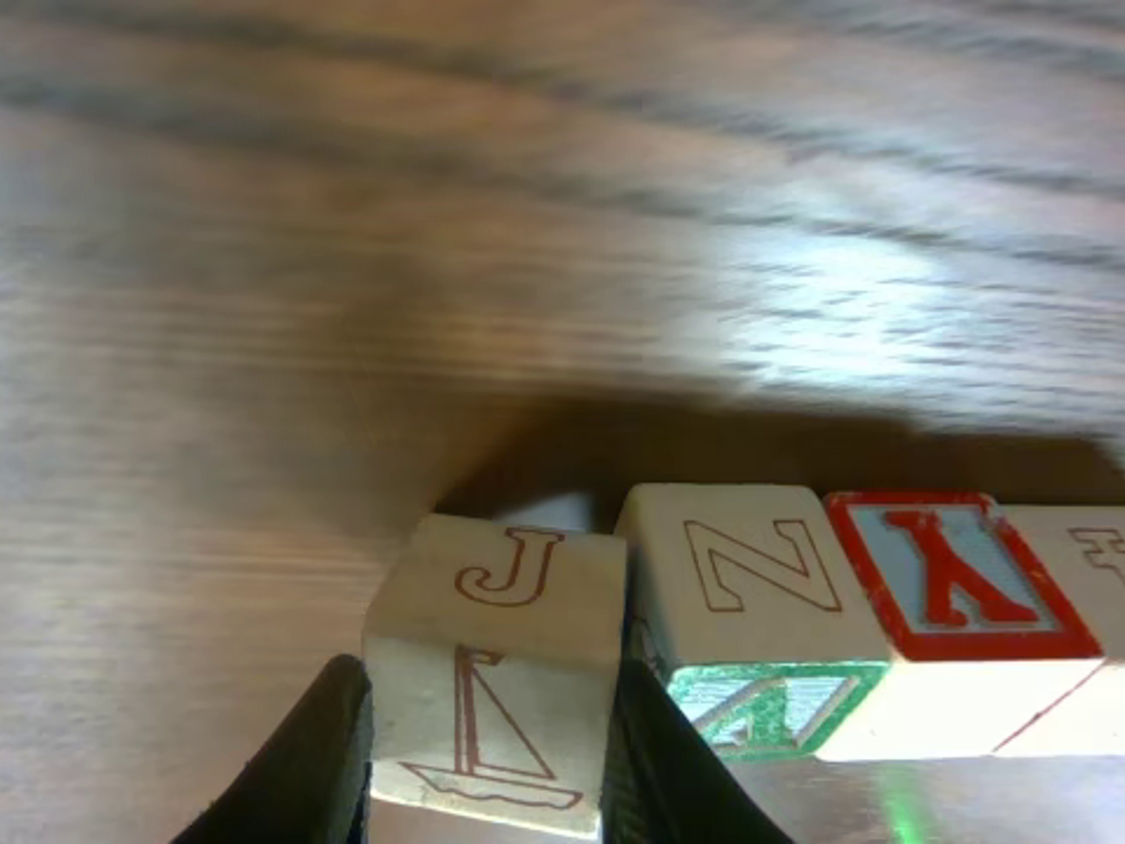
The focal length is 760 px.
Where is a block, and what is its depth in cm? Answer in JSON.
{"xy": [495, 613], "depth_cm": 9.1}
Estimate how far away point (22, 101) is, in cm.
7.2
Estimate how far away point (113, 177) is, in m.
0.077
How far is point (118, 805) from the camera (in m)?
0.188
